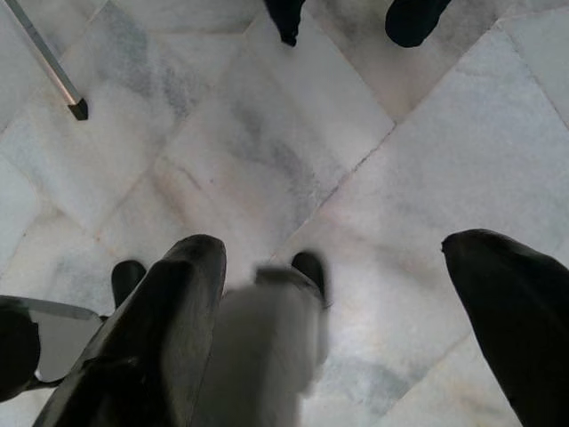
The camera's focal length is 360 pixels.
The depth of the marble floor at (266, 151) is 25.1 inches.
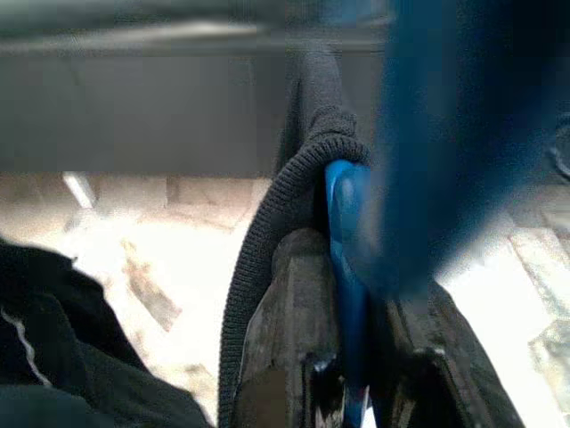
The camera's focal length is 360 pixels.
The depth of the point at (555, 288) is 36.1 inches.
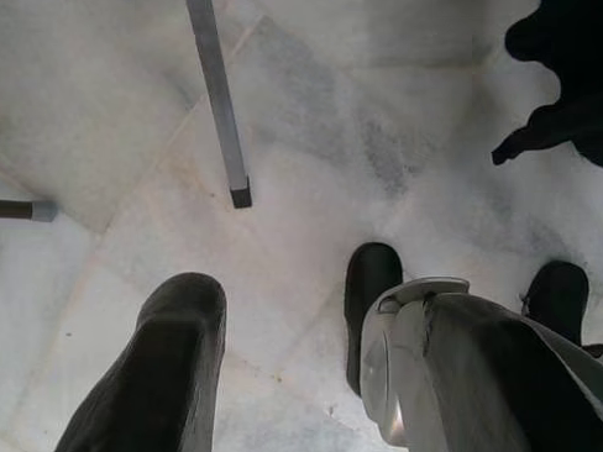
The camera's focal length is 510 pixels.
The depth of the marble floor at (66, 104) is 24.1 inches.
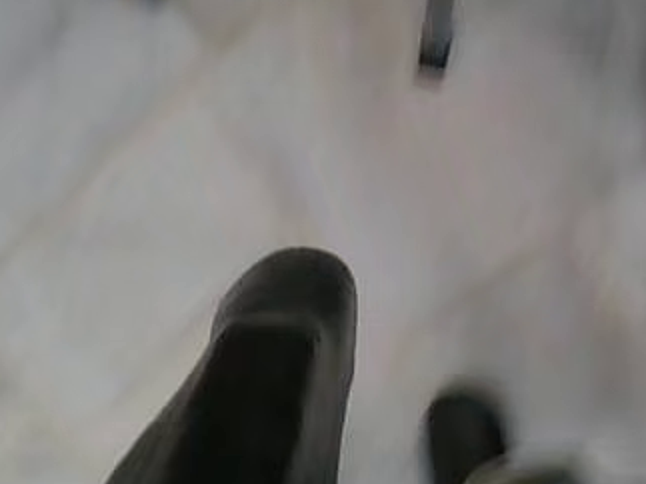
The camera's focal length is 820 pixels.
The depth of the point at (367, 119) is 26.1 inches.
